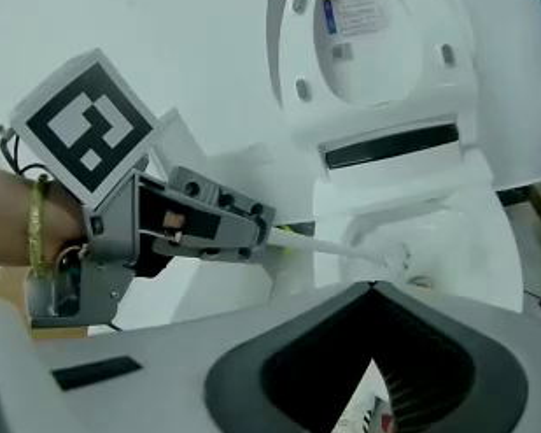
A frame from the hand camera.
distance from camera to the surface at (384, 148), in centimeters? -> roughly 50.0 cm
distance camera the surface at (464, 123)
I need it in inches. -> roughly 16.1 in
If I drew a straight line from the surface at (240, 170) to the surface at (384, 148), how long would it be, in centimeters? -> roughly 61.1 cm
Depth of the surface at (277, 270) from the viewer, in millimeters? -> roughly 1138 mm
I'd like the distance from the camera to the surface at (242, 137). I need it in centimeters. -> roughly 89.4 cm
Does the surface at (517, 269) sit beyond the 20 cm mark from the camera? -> yes
